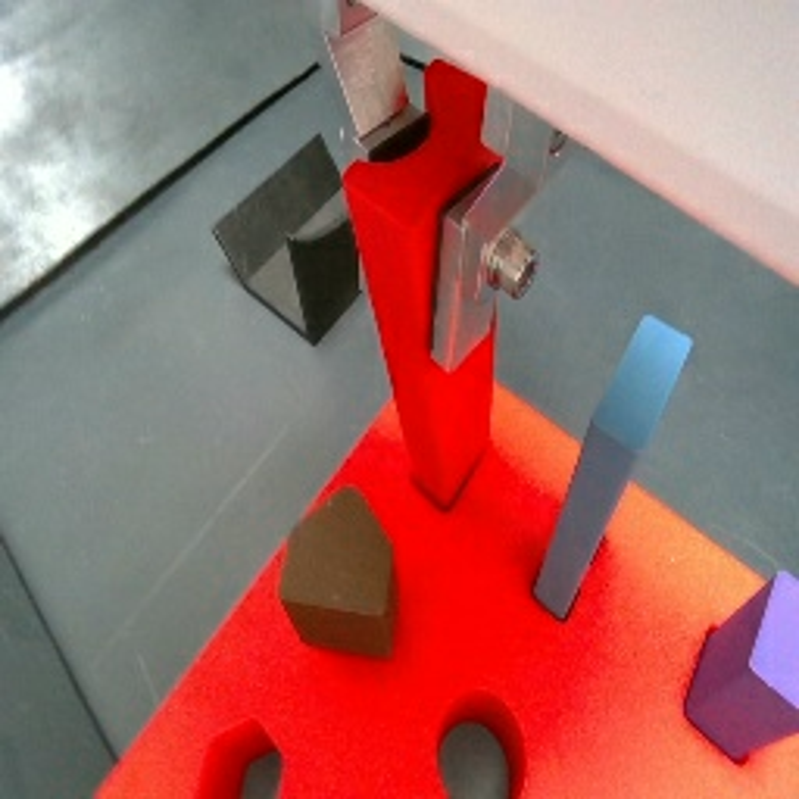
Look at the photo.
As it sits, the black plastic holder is 7 cm tall.
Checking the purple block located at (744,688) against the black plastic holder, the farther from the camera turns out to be the black plastic holder.
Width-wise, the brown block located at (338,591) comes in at 4 cm.
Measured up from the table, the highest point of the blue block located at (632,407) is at 15 cm.
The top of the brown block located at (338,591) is 10 cm above the table.
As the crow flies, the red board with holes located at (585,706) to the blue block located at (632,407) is 11 cm.
